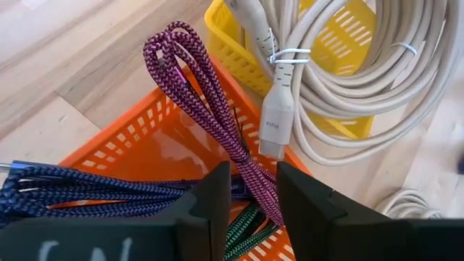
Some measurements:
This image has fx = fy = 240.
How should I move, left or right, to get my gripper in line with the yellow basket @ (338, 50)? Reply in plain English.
Right, no doubt.
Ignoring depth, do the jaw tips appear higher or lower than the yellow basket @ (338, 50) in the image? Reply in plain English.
In the image, the jaw tips appear lower than the yellow basket @ (338, 50).
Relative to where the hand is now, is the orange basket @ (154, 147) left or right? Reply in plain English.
It's left for the orange basket @ (154, 147).
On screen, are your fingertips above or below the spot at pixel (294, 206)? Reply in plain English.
In the image, the fingertips are above the spot at pixel (294, 206).
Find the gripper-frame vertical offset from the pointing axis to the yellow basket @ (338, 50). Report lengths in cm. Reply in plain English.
5.3 centimeters up relative to the gripper axis.
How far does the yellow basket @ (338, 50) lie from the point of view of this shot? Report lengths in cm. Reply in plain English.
It's roughly 24.0 centimeters from the lens.
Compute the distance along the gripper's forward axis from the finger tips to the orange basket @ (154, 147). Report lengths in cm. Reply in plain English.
Roughly 6.4 centimeters ahead of the tips.
